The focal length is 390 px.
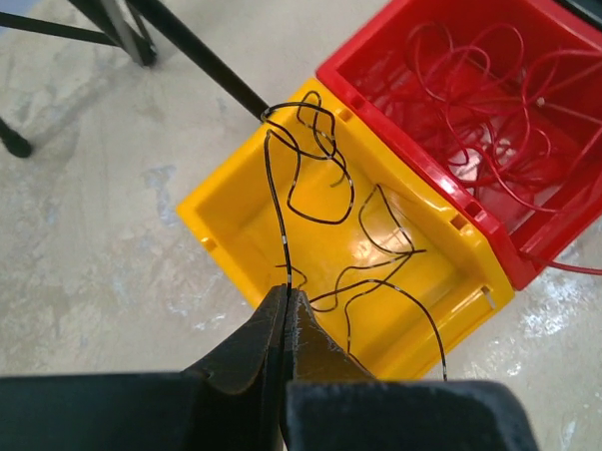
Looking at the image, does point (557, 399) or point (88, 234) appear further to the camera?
point (88, 234)

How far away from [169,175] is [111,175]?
58 mm

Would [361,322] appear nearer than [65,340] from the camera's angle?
Yes

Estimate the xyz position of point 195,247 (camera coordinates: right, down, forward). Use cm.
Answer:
(-8.7, 1.9, 32.2)

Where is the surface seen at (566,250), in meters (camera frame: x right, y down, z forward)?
(0.182, 0.017, 0.260)

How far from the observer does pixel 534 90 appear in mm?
231

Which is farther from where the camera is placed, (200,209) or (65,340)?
(65,340)

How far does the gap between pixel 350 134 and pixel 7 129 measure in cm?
30.6

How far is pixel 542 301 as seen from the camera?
0.849 feet

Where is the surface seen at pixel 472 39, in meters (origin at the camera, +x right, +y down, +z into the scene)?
(0.117, -0.127, 0.262)

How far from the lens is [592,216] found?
22.8 cm

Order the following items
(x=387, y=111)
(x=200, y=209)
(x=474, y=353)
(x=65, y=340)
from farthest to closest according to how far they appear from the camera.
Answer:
(x=65, y=340)
(x=387, y=111)
(x=474, y=353)
(x=200, y=209)

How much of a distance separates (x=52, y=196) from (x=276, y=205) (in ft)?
0.728

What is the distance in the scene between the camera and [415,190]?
21.3 cm

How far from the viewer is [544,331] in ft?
0.839

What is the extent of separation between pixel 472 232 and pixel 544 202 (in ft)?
0.324

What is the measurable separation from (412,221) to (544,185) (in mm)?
93

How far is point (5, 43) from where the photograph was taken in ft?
1.324

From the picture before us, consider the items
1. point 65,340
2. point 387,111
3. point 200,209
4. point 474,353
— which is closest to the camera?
point 200,209

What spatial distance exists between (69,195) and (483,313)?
1.167 ft

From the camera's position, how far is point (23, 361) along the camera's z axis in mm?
341

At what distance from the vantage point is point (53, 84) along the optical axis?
381mm

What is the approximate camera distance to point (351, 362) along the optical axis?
78 mm
